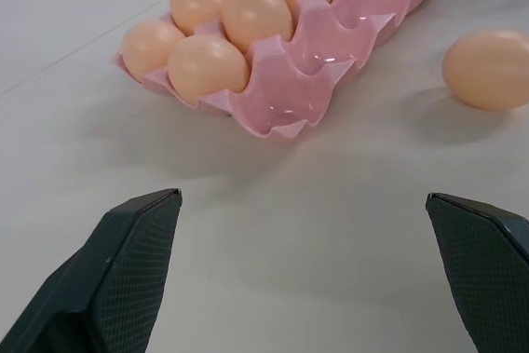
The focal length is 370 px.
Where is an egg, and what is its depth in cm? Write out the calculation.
Pixel: (495, 71)
Edges: (497, 31), (497, 109)
Size in the image = 109 − 31 = 78 px
Real size ≈ 3.5 cm
Depth = focal length × real size / size in the image = 370 × 3.5 / 78 = 16.6 cm
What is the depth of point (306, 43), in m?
0.20
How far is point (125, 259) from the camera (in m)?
0.07
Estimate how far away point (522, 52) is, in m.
0.16
